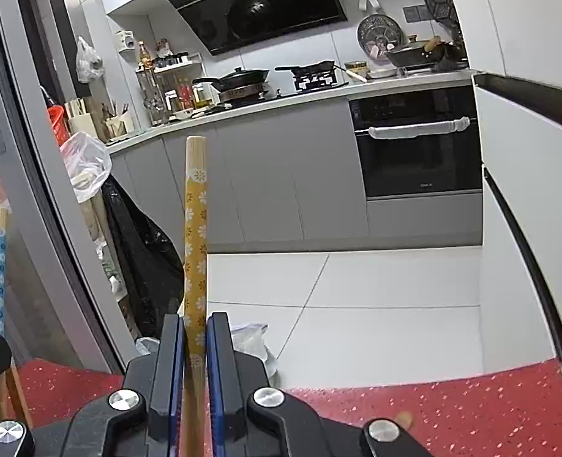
depth of the yellow chopstick at [196, 242]
Depth: 12.5 centimetres.
how far apart the point at [406, 183] and the yellow chopstick at [196, 242]
Just about 165.9 centimetres.
Which of these is closer to the viewer: the point at [169, 86] or the point at [181, 374]?
Looks like the point at [181, 374].
Of the two, the point at [406, 183] and the point at [305, 57], which is closest to the camera?
The point at [406, 183], by the look of it.
How much distance lies between the point at [363, 394] and the point at [305, 57], point to point?
About 202.5 centimetres apart.
Estimate how far from the lens the point at [217, 354] is.
Somewhere near 10.0 centimetres.
